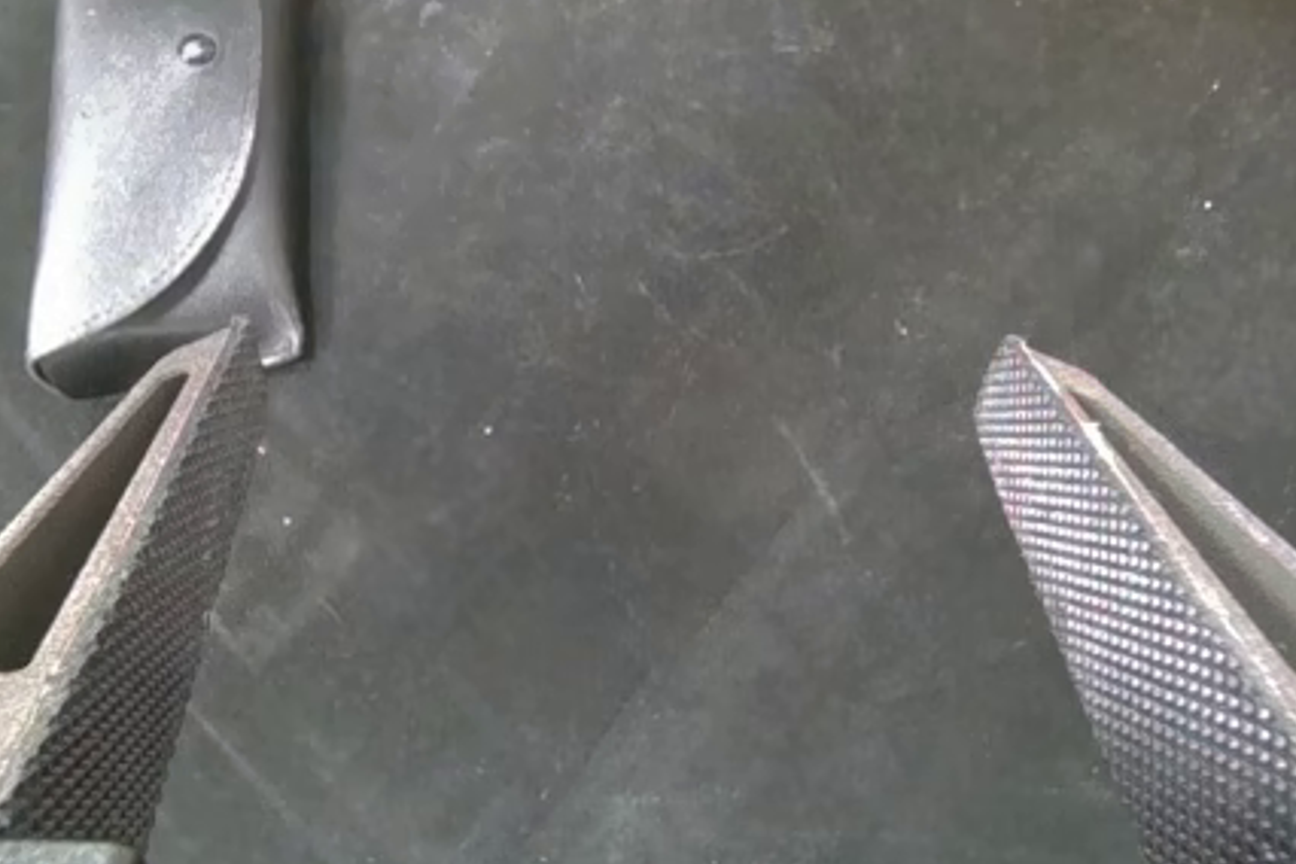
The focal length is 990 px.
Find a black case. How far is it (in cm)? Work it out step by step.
Pixel: (159, 117)
Edge pixels: (49, 125), (289, 129)
Apparent size = sqrt((289 - 49)^2 + (129 - 125)^2) = 240 px
True size: about 6.5 cm
Distance = focal length * true size / apparent size = 990 * 6.5 / 240 = 26.8 cm
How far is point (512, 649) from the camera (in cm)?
24.9
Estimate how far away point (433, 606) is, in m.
0.256
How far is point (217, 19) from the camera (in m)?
0.269
